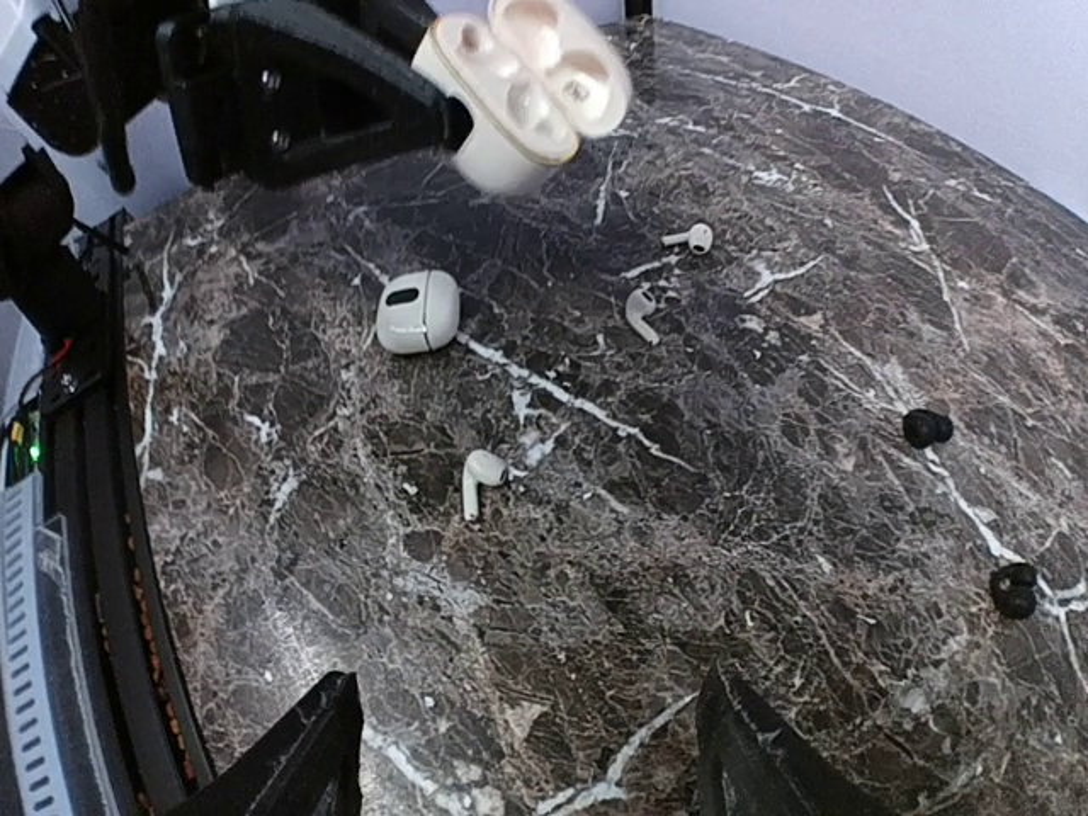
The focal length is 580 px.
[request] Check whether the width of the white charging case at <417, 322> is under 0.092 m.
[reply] yes
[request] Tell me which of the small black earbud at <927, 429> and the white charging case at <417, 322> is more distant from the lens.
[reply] white charging case
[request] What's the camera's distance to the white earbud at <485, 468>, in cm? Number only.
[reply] 24.8
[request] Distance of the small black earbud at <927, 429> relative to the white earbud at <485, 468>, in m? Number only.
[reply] 0.204
